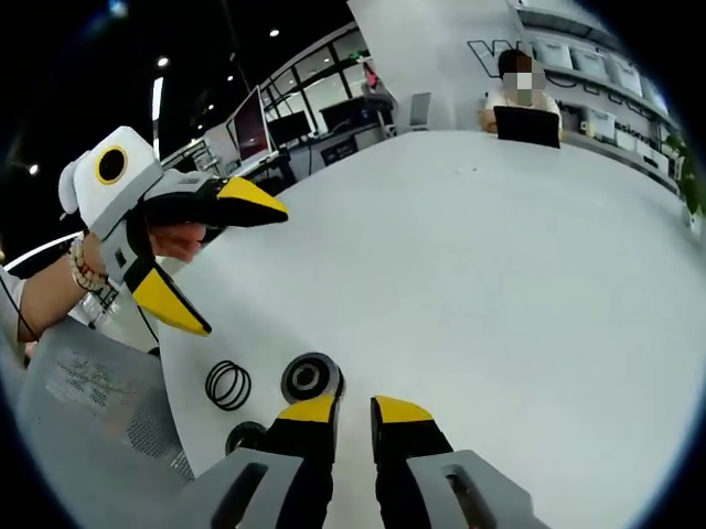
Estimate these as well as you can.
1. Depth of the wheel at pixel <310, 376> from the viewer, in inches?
5.5 in
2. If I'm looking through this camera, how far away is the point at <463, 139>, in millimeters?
611 mm
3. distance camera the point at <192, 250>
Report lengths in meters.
0.171 m
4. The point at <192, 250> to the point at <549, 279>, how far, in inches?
12.6 in
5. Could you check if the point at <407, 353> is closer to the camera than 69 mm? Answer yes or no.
no
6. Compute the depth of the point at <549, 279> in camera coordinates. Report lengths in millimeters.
154 mm
